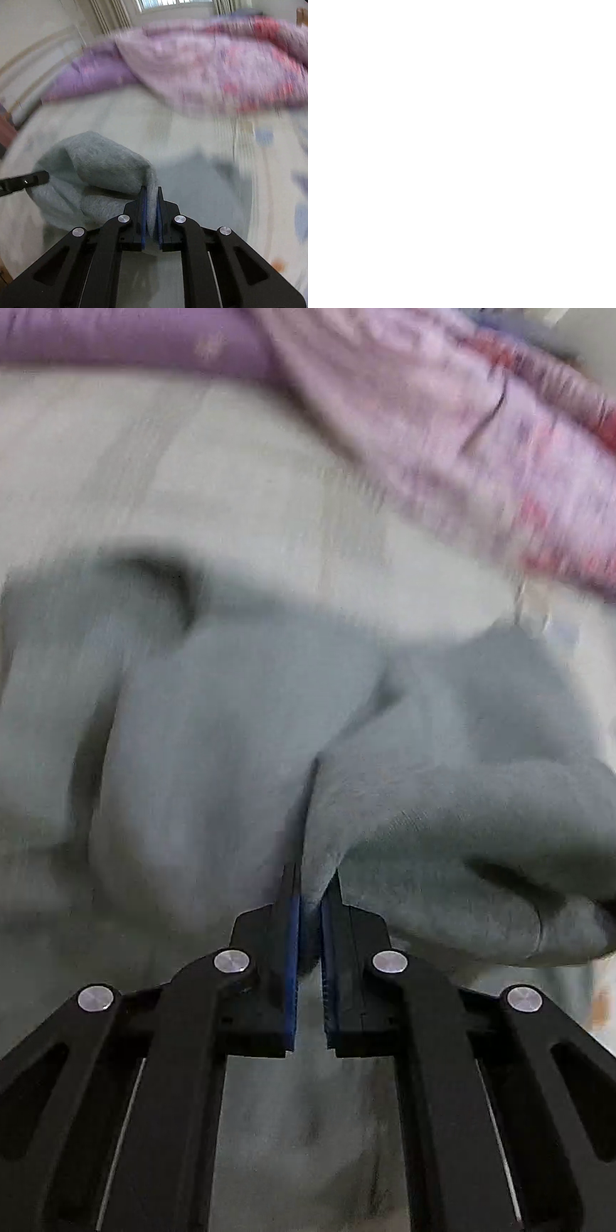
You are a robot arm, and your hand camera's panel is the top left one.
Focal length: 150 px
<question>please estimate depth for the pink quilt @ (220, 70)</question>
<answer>29.5 centimetres</answer>
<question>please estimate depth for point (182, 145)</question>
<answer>30.2 centimetres</answer>
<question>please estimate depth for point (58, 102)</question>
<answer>63.2 centimetres</answer>
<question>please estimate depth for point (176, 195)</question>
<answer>23.5 centimetres</answer>
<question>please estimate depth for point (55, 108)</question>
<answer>62.3 centimetres</answer>
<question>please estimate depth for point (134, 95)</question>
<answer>45.5 centimetres</answer>
